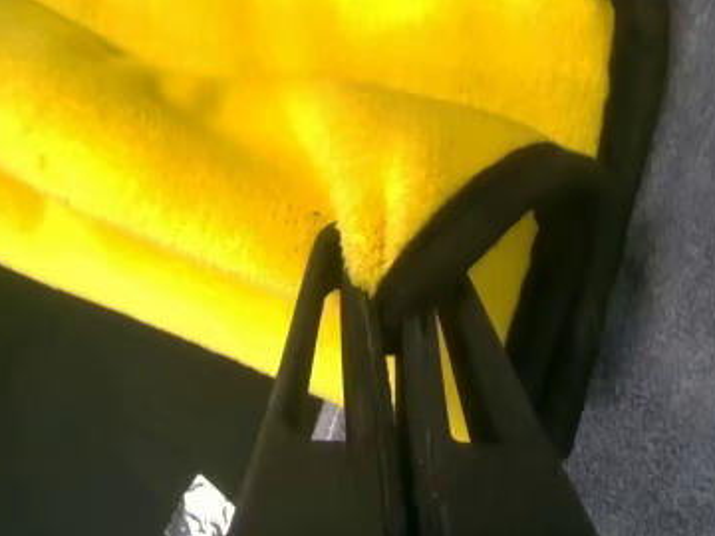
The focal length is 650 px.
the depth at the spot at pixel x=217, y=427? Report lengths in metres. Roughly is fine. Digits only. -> 0.20
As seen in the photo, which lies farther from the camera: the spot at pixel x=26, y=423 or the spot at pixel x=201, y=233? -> spot at pixel x=26, y=423
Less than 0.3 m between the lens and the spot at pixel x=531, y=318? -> Yes.
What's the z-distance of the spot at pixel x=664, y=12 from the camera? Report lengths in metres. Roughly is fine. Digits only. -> 0.15
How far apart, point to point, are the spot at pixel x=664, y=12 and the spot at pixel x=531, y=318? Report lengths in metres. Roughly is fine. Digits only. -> 0.07
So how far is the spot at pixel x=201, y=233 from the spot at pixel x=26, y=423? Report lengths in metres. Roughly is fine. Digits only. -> 0.13
